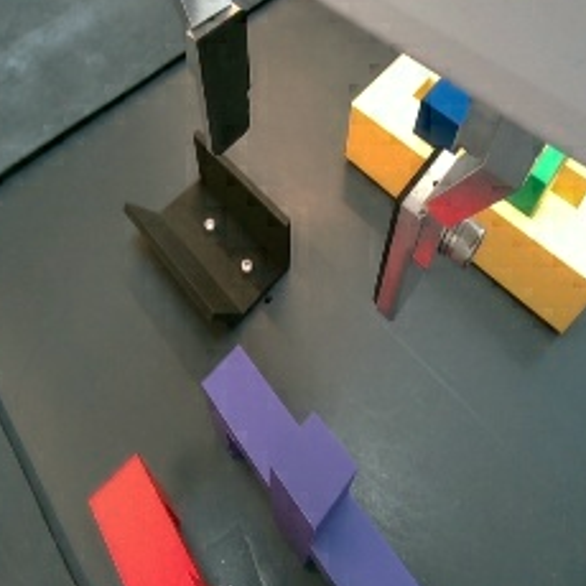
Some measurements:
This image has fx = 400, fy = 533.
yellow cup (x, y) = not in the image
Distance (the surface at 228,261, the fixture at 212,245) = 2.0 centimeters
